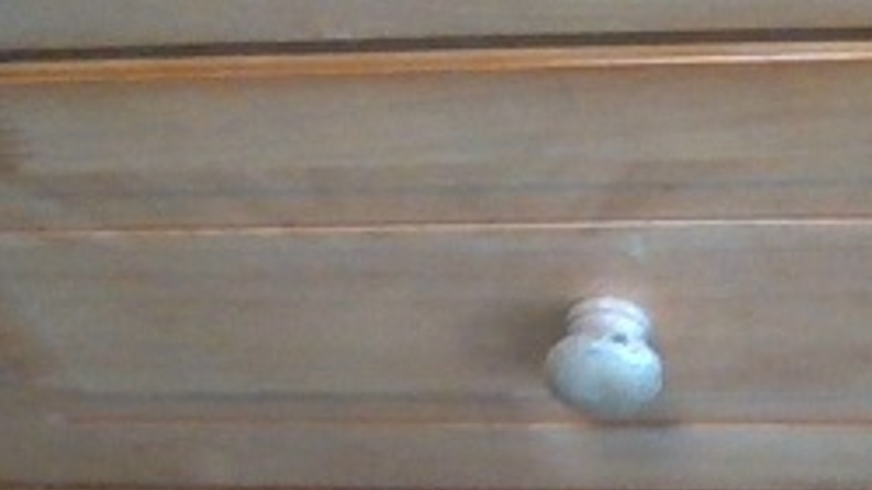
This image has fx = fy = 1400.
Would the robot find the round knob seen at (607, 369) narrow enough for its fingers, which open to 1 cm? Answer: no
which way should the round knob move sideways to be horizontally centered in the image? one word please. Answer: left
